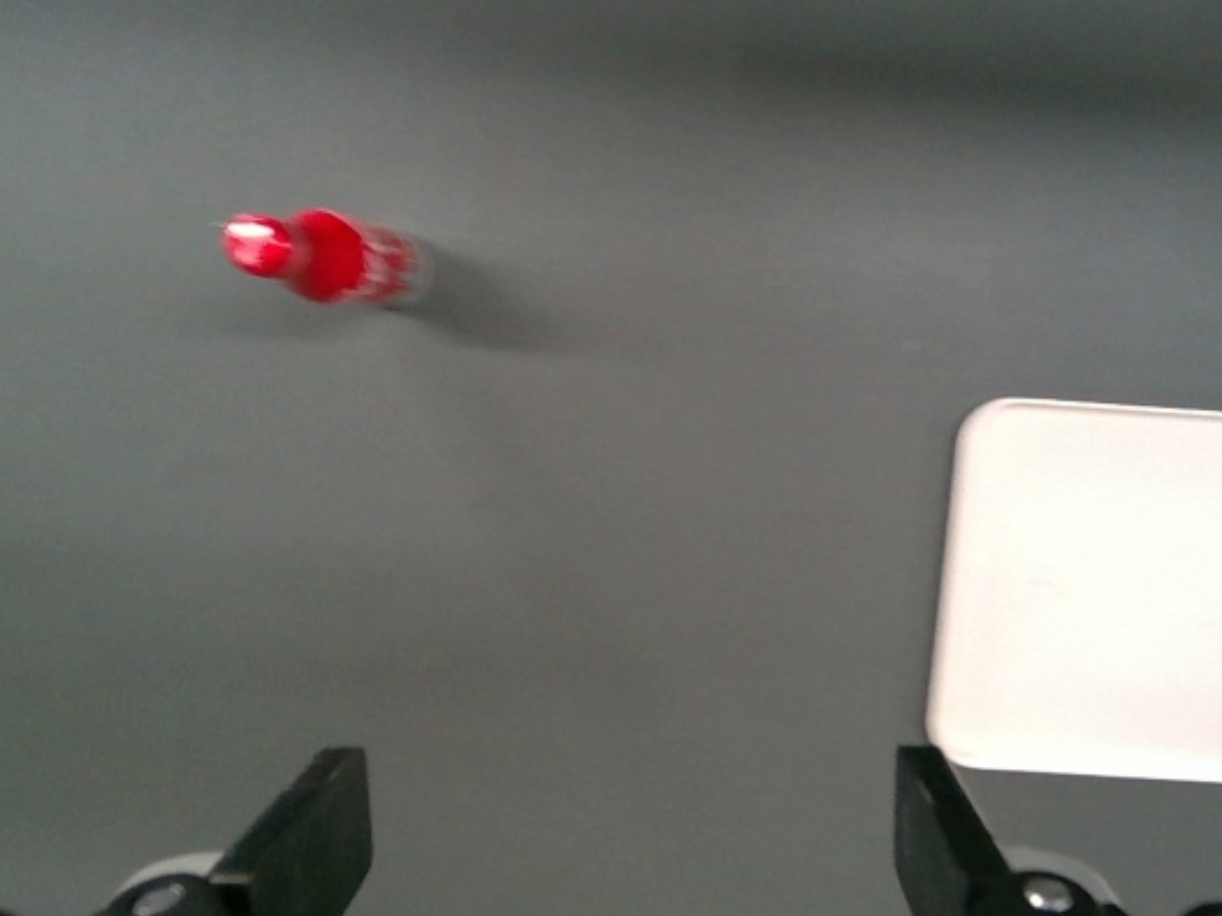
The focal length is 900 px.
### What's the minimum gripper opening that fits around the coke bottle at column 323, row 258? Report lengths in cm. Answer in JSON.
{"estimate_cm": 4.7}

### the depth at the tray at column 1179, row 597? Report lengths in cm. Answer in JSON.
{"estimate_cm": 58.2}

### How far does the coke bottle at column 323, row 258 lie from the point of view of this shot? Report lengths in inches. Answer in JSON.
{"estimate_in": 17.2}

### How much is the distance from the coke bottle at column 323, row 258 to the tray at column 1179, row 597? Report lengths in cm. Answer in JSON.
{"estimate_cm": 55.7}

